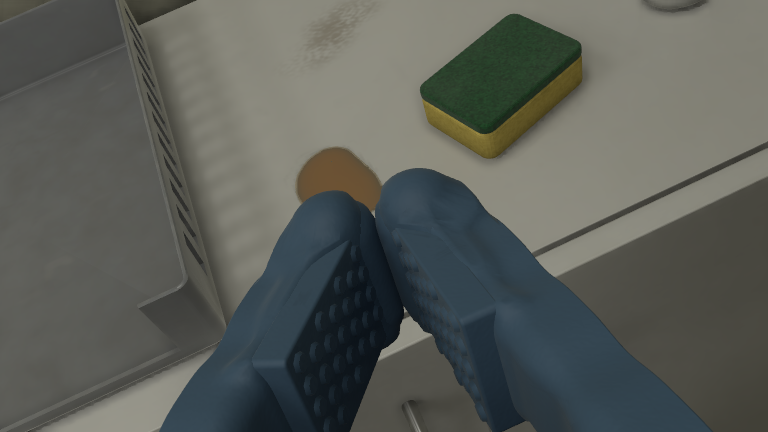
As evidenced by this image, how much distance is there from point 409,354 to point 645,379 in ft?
1.133

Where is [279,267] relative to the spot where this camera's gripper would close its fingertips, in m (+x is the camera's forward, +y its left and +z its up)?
(-0.017, 0.018, -0.003)

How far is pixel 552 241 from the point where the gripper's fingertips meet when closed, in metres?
0.310

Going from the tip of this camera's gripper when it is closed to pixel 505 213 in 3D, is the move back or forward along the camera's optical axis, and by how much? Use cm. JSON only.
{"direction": "forward", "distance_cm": 31.4}

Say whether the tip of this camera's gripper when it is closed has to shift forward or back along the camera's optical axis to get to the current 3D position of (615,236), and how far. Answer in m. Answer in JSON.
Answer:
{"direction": "forward", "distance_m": 0.288}

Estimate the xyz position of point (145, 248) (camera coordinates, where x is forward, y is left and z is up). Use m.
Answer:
(0.496, 0.160, -0.022)

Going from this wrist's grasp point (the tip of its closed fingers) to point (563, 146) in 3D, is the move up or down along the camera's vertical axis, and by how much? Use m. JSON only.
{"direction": "up", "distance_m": 0.050}

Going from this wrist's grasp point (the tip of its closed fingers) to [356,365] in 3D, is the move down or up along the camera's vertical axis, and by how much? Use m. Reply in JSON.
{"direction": "down", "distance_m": 0.019}

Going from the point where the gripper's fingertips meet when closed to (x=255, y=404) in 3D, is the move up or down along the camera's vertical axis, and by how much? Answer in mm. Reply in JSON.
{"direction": "down", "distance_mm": 20}

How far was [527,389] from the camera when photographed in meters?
0.092

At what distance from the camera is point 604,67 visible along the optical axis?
19.88 inches

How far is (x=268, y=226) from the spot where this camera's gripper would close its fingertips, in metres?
0.360

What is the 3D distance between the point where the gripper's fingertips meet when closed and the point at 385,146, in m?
0.376

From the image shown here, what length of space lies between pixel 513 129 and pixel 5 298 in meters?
0.357

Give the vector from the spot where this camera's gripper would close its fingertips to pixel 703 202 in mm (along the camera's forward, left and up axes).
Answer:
(289, -183, 13)

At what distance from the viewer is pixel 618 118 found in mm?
475

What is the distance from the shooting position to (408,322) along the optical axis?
1.381 feet

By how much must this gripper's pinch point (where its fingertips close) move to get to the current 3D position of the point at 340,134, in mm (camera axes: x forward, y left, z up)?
(389, 32, 63)

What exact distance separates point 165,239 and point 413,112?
0.629ft

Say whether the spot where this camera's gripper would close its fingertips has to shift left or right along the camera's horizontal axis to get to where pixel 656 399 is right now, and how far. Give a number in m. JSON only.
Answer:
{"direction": "right", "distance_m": 0.027}
